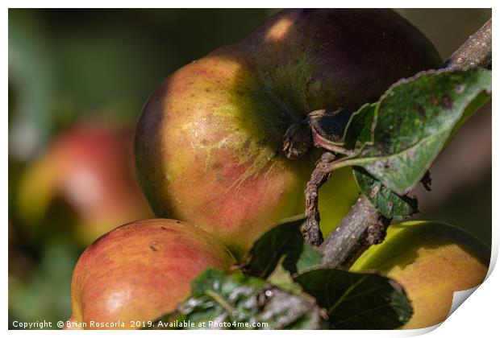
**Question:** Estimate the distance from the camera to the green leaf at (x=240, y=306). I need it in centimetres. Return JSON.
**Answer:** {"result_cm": 29.7}

